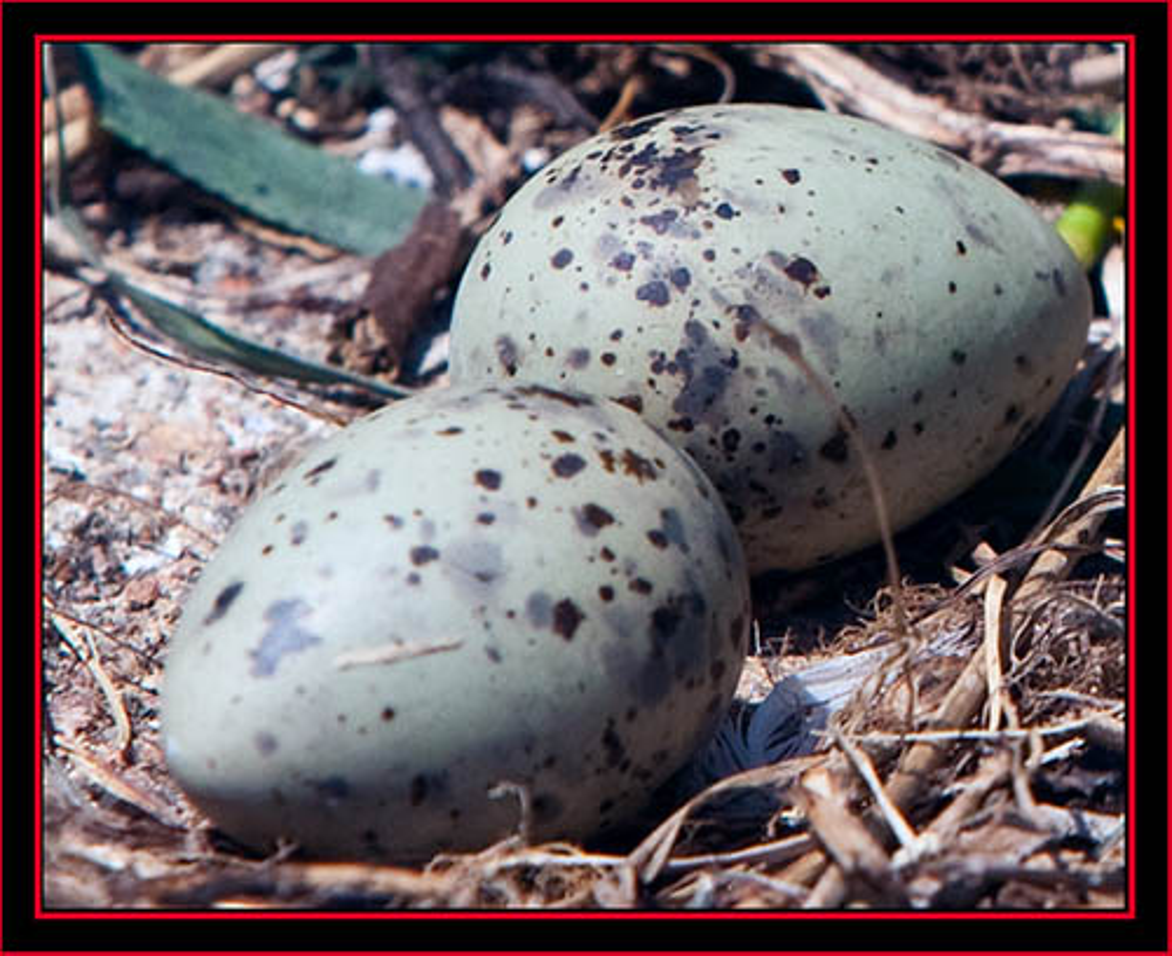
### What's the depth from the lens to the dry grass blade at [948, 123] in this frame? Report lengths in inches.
9.4 inches.

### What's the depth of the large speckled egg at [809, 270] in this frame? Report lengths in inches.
7.6 inches.

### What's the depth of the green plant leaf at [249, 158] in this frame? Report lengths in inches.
10.1 inches.

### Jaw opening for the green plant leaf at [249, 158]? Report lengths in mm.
9 millimetres.

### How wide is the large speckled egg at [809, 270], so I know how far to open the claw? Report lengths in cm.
3.5 centimetres.

